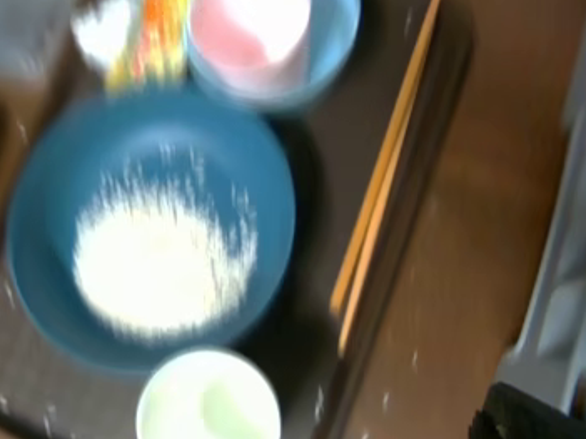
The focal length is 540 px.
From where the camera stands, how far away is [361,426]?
1.156ft

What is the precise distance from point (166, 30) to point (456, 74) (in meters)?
0.210

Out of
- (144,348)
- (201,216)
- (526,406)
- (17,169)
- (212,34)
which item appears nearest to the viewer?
(526,406)

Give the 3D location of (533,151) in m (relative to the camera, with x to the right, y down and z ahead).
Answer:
(0.153, -0.044, 0.385)

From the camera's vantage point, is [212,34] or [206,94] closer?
[212,34]

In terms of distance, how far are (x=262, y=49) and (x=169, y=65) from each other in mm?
106

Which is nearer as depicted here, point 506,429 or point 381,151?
point 506,429

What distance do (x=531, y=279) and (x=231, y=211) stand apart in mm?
197

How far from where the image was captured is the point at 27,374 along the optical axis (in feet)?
1.242

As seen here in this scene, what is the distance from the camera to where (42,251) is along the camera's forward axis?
1.237 feet

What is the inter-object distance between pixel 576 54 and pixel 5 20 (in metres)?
0.419

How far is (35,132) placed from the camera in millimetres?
427

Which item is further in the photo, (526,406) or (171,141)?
(171,141)

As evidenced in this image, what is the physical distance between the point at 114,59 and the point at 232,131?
0.119 meters

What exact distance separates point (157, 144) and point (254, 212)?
9.4 cm

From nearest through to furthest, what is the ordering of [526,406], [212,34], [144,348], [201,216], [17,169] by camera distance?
[526,406]
[212,34]
[144,348]
[201,216]
[17,169]

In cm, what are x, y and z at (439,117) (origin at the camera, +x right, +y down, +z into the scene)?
(9.7, -6.9, 39.3)

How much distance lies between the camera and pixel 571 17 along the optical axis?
0.405 m

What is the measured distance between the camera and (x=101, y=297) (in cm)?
38.0

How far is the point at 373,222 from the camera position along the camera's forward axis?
0.374 metres

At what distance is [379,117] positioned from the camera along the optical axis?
399 millimetres

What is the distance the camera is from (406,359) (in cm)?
36.0

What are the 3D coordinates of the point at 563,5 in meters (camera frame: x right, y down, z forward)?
(0.180, -0.145, 0.408)
